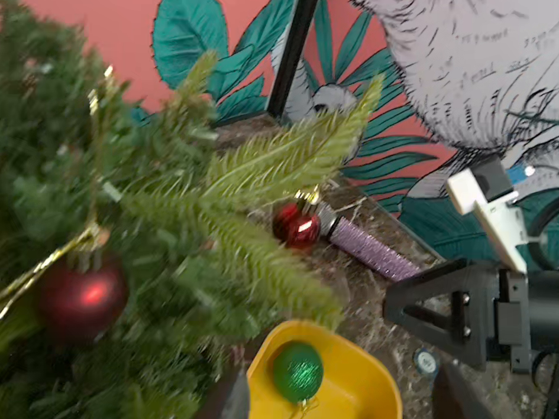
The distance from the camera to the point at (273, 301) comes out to 159 millimeters.
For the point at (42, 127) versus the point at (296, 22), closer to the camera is the point at (42, 127).
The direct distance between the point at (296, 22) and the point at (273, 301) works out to 767 millimeters.
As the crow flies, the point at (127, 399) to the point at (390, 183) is 692 millimeters.
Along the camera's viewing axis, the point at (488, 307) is 264 millimeters out.
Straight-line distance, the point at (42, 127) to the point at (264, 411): 392 millimeters.
